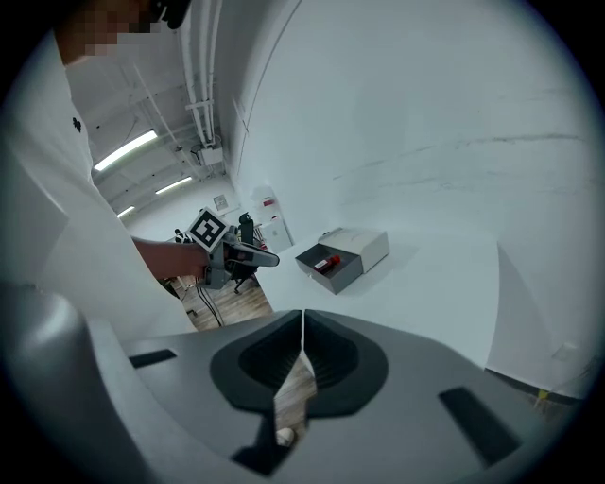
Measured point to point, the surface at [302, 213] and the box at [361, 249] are 876 mm apart.
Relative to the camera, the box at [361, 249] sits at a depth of 365 mm.
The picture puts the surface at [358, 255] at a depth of 360 mm.
